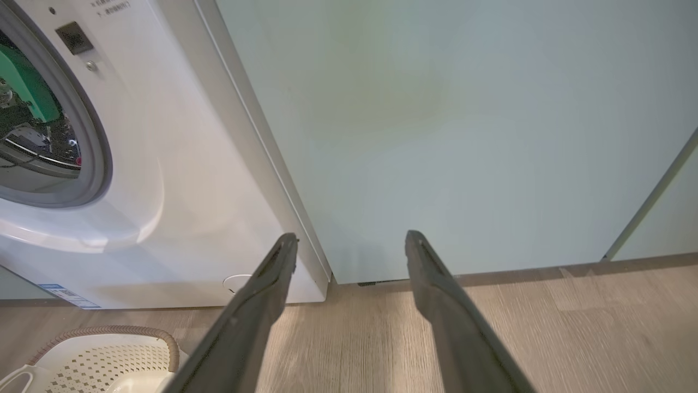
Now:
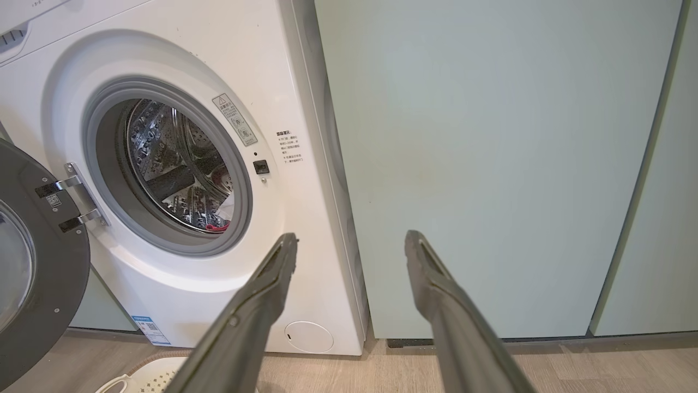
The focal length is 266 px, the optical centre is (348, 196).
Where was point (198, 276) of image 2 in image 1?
[84, 233]
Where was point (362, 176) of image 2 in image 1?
[268, 33]
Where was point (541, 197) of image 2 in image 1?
[603, 61]
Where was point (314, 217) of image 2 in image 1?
[201, 129]
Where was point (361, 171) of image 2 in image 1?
[263, 20]
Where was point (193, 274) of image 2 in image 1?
[76, 231]
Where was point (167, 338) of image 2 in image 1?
[93, 302]
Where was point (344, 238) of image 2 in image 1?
[267, 162]
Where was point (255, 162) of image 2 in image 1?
[61, 31]
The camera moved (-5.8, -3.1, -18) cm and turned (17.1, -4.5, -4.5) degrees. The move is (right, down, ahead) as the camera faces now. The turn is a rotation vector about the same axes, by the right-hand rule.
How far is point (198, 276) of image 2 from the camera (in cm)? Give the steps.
In image 1: (84, 233)
Lens distortion: too large to triangulate
Depth ≈ 57.3 cm
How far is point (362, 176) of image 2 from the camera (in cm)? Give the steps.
In image 1: (268, 33)
Lens distortion: small
With the camera's turn undone = (268, 33) rotated by (-17.1, 4.5, 4.5) degrees = (307, 125)
Parallax in x = 307 − 362 = -55 px
Pixels from centre = 307 − 348 = -41 px
Depth = (focal length × move right − pixels from centre × move ahead) ÷ parallax = (266 × (-5.8) − (-41) × (-18)) ÷ (-55) = (-1542.8 − 738) ÷ (-55) = -2280.8 ÷ (-55) = 41.5 cm
